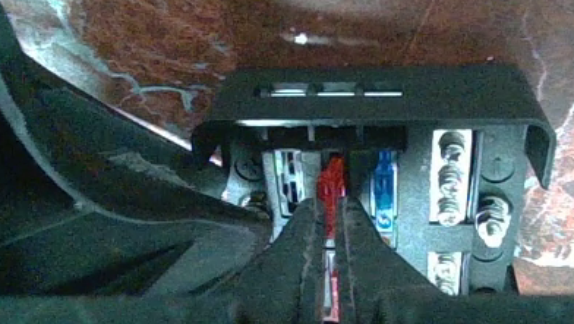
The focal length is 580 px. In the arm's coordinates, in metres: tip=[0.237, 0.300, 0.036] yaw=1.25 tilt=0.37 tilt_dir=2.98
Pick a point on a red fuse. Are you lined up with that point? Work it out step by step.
Red fuse: at (333, 178)
Going straight down, the gripper lands at: (325, 142)
Gap right in the picture ≈ 0.004 m
Gap up in the picture ≈ 0.007 m (measured in the arm's xy plane; from this camera angle, the point appears below the landing spot)
Picture right, in the arm's axes = (cos(yaw), sin(yaw)) = (cos(1.25), sin(1.25)) = (0.315, 0.949)
Picture up, in the arm's axes = (-sin(yaw), cos(yaw)) = (-0.949, 0.315)
Move = gap right × picture right + gap up × picture up = 0.004 × (0.315, 0.949) + 0.007 × (-0.949, 0.315) = (-0.005, 0.006) m
Target = tip + move = (0.237, 0.300) + (-0.005, 0.006) = (0.232, 0.306) m
Distance to move = √((-0.005)² + 0.006²) = 0.008 m
Lined up (within 0.02 m)? 0.008 < 0.02, so yes
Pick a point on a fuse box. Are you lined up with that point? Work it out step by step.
Fuse box: at (494, 94)
Going straight down, the gripper lands at: (325, 142)
Gap right in the picture ≈ 0.044 m
Gap up in the picture ≈ 0.028 m
Picture right, in the arm's axes = (cos(yaw), sin(yaw)) = (cos(1.25), sin(1.25)) = (0.315, 0.949)
Picture up, in the arm's axes = (-sin(yaw), cos(yaw)) = (-0.949, 0.315)
Move = gap right × picture right + gap up × picture up = 0.044 × (0.315, 0.949) + 0.028 × (-0.949, 0.315) = (-0.013, 0.051) m
Target = tip + move = (0.237, 0.300) + (-0.013, 0.051) = (0.224, 0.351) m
Distance to move = √((-0.013)² + 0.051²) = 0.053 m
Lined up (within 0.02 m)? 0.053 ≥ 0.02, so no
